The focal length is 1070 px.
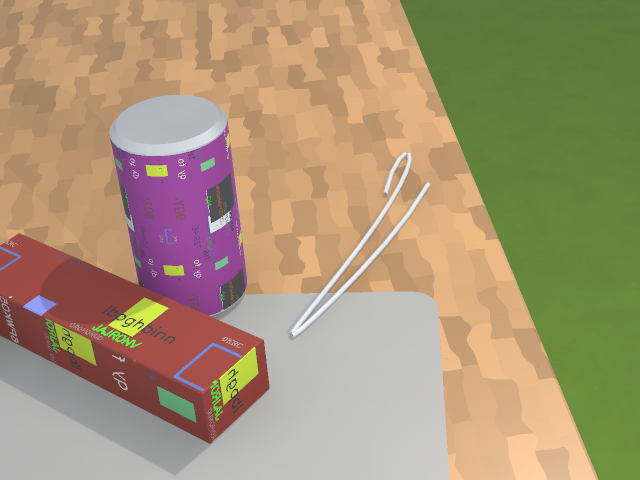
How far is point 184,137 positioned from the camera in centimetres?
58.1

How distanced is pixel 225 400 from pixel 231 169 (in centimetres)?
13.6

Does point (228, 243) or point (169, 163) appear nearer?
point (169, 163)

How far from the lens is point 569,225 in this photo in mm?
1759

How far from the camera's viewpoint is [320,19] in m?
1.008

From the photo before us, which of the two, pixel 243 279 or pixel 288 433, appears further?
pixel 243 279

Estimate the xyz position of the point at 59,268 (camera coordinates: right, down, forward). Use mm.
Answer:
(-154, 17, 636)

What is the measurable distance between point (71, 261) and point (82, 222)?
0.350ft

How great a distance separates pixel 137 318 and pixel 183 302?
0.150 feet

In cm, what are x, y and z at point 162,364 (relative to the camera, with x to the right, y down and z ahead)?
(-8.2, 6.5, 55.9)

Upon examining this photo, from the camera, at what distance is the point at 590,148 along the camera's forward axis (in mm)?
1957

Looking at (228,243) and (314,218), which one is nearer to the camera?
(228,243)

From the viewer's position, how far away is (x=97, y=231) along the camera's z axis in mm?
733

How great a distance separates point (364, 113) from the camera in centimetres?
84.9

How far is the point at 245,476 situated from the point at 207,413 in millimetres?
37

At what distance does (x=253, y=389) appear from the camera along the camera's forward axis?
1.895ft

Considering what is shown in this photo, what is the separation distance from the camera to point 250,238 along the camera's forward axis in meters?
0.715

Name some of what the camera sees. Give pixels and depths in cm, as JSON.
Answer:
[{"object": "box", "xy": [129, 339], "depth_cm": 57.7}]
